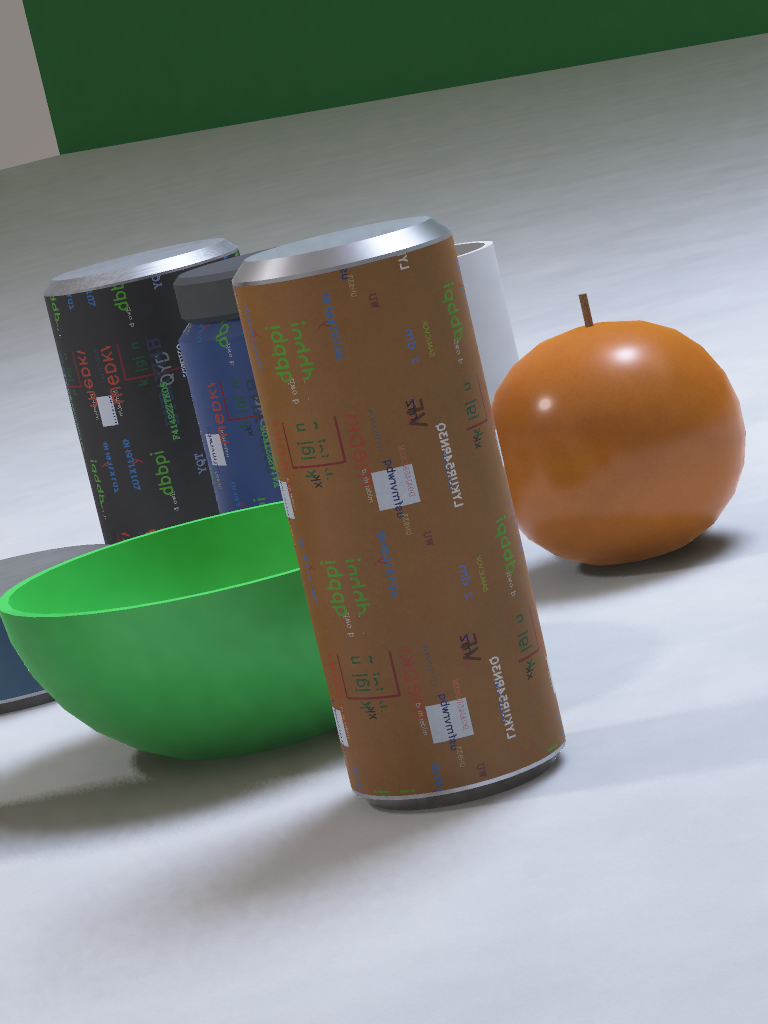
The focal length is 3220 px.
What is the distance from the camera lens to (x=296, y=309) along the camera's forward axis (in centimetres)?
73.5

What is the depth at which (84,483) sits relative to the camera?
4.768 feet

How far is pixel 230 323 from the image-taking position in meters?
1.006

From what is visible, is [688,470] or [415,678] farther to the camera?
[688,470]

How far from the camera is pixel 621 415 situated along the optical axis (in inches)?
37.44

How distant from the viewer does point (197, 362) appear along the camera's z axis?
1015mm

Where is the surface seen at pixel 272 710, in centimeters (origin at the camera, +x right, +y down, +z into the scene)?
(-2.9, 5.1, 83.2)

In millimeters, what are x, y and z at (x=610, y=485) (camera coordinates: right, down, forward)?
(67, -8, 953)

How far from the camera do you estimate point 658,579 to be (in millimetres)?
957

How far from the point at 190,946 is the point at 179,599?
141 millimetres

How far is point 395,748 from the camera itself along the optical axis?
75.2 centimetres

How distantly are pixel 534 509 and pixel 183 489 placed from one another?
0.232 metres

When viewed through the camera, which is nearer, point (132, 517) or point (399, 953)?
point (399, 953)

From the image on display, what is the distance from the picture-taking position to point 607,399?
0.953 m

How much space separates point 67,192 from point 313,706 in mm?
3604

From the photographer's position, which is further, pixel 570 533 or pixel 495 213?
pixel 495 213

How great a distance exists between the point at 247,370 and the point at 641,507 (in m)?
0.135

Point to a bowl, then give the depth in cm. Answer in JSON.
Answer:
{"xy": [181, 649], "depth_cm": 81.7}
